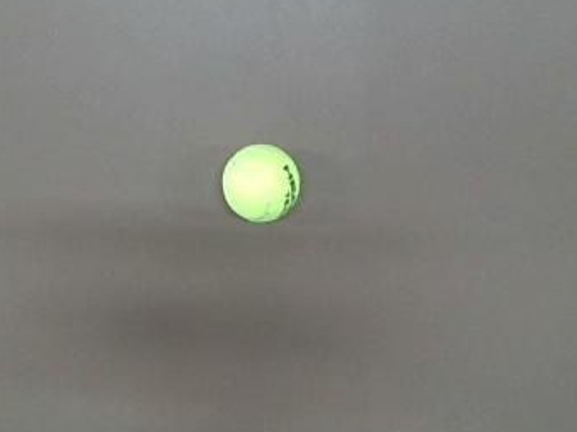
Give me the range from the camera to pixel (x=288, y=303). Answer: 62.2 cm.
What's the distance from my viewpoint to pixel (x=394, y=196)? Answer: 60.7 cm.
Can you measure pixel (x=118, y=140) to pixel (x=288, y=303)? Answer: 21.7 cm.
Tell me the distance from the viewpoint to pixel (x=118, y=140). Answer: 57.8 cm.
